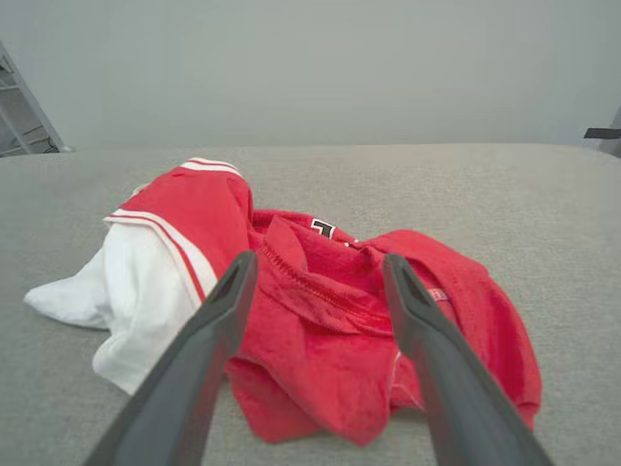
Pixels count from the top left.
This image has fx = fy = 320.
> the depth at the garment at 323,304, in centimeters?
17.3 cm, roughly.
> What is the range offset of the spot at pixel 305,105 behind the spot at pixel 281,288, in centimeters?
Roughly 42.8 cm farther from the camera.
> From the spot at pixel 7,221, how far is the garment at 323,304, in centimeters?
Approximately 38.6 cm.
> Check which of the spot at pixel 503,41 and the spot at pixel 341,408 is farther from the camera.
That's the spot at pixel 503,41.
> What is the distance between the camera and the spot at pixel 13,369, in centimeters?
Maybe 21.5 cm.
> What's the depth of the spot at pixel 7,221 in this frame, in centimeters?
I'd estimate 33.9 cm.
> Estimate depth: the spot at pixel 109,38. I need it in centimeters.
It's 55.8 cm away.
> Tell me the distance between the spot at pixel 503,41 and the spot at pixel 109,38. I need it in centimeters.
They're about 67.5 cm apart.
